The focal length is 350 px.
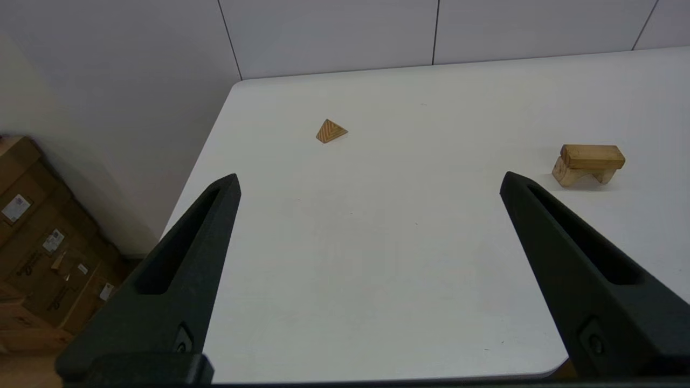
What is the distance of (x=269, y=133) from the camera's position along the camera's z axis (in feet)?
1.883

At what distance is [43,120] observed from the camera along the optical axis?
2.660 feet

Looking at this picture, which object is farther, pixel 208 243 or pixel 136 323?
pixel 208 243

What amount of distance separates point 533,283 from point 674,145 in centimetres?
34.9

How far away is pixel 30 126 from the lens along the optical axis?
829mm

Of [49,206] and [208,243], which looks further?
[49,206]

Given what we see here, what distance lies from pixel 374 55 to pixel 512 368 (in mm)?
599

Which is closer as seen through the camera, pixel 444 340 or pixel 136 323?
pixel 136 323

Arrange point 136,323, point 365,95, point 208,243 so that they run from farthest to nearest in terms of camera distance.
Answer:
1. point 365,95
2. point 208,243
3. point 136,323

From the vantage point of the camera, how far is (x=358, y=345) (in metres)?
0.319

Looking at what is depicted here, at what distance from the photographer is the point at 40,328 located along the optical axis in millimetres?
946

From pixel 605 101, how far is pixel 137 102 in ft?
3.039

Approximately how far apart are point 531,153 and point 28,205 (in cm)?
112.9

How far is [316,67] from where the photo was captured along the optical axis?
71.2cm

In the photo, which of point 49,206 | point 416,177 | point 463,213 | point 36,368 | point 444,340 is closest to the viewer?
point 444,340

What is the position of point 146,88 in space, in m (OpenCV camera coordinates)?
(-0.438, -0.239, 0.743)

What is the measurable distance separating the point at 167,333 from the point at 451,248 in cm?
35.5

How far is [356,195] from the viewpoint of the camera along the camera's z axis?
1.500ft

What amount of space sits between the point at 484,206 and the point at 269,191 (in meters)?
0.280

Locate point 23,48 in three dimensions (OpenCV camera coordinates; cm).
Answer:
(-64.7, -29.8, 68.5)

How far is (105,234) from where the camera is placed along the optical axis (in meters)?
1.133

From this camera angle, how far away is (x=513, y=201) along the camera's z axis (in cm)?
11.9

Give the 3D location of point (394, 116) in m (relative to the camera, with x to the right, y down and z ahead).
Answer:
(0.074, -0.140, 0.587)
